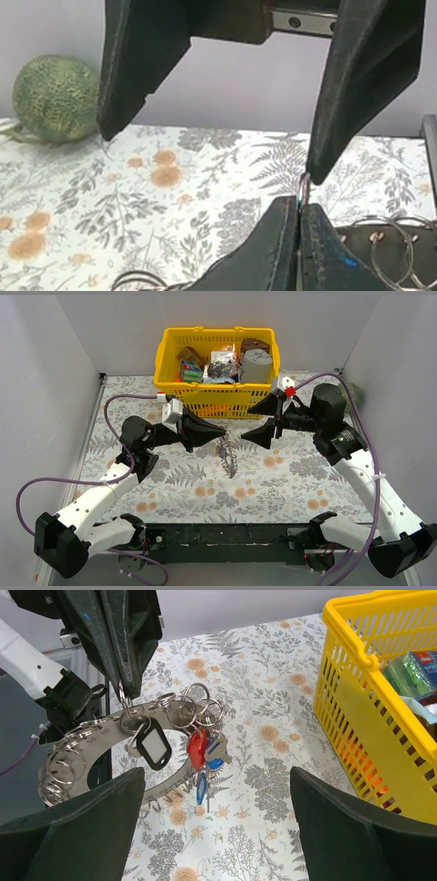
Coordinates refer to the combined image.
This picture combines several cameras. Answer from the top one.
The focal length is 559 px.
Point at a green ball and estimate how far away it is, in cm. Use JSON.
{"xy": [56, 98], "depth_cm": 70.7}
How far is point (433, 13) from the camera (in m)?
0.737
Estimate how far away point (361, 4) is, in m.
0.191
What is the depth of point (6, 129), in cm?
80.3
